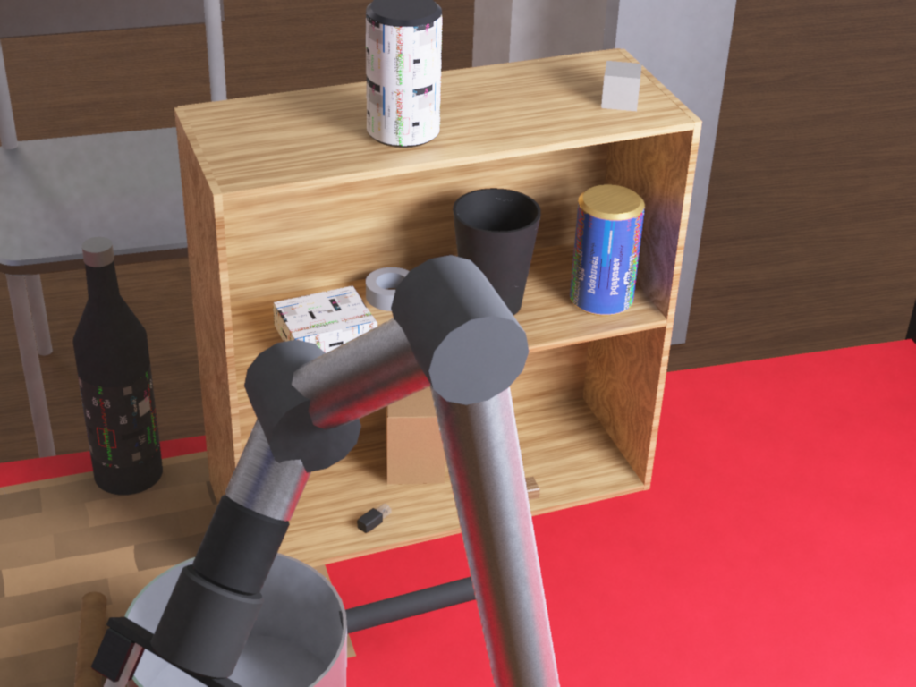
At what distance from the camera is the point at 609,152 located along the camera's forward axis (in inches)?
60.71

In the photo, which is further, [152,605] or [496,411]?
[152,605]

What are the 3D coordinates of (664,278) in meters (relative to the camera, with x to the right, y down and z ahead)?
(0.211, -0.066, 1.472)

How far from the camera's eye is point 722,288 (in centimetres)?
312.9

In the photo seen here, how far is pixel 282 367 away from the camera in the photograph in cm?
90.6

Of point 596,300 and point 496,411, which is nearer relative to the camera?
point 496,411

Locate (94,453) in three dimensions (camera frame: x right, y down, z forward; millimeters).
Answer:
(-396, 120, 1568)

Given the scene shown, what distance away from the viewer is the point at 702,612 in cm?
147.2

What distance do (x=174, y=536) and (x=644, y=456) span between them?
519mm

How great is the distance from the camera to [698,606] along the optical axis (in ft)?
4.848

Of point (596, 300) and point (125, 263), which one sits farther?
point (125, 263)

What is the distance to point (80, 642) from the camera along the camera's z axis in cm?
138.5

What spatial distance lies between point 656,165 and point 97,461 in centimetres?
67.7

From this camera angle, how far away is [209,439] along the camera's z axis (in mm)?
1544

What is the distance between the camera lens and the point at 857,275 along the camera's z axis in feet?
10.461

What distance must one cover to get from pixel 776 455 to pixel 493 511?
875 millimetres

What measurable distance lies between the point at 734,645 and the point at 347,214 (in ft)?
1.914
